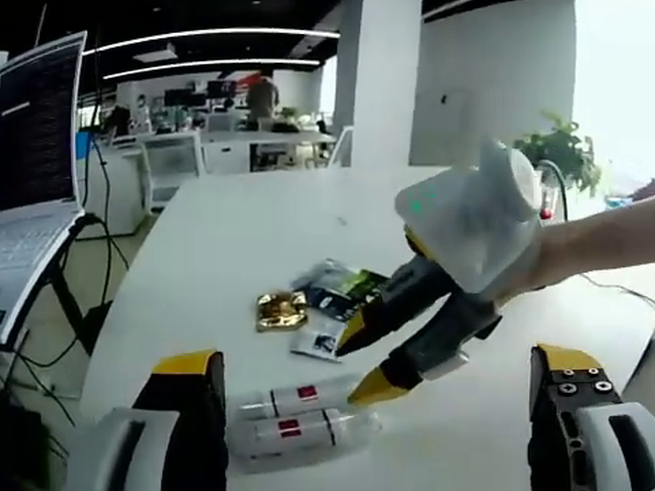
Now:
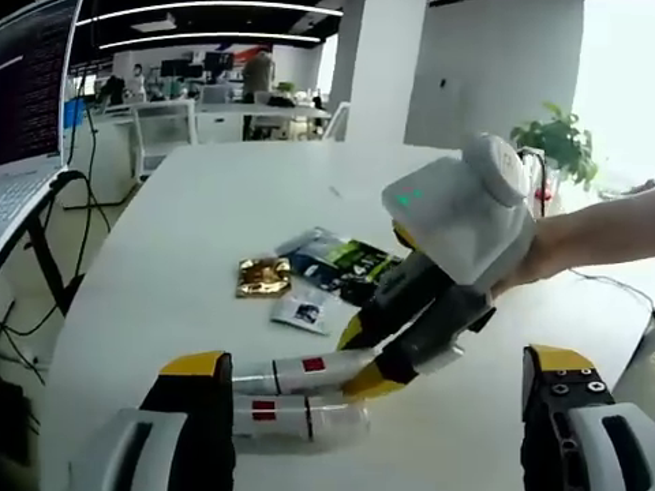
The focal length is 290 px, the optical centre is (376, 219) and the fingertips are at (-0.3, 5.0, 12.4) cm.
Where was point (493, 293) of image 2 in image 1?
[500, 301]
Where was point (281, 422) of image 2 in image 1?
[305, 436]
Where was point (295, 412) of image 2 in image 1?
[316, 427]
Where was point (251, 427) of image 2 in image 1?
[278, 445]
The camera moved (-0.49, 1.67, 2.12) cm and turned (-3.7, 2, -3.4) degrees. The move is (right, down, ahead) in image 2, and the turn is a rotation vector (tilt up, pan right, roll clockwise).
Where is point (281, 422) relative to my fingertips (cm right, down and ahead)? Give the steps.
Same point in image 1: (305, 436)
Lens distortion: too large to triangulate
Depth by eye ≈ 14.7 cm
Right of the camera ≈ -6.2 cm
Down from the camera ≈ 13.2 cm
From the fingertips = (right, down, depth) − fingertips = (-6.2, 13.2, 14.7) − (-0.3, 5.0, 12.4) = (-5.9, 8.2, 2.3) cm
If I closed now, would that point be between the fingertips? no
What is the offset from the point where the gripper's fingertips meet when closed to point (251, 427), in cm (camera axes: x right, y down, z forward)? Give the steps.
Same point in image 1: (278, 445)
Lens distortion: too large to triangulate
Depth by eye ≈ 13.9 cm
Right of the camera ≈ -8.1 cm
Down from the camera ≈ 13.5 cm
From the fingertips = (right, down, depth) − fingertips = (-8.1, 13.5, 13.9) − (-0.3, 5.0, 12.4) = (-7.8, 8.5, 1.5) cm
If I closed now, would that point be between the fingertips? no
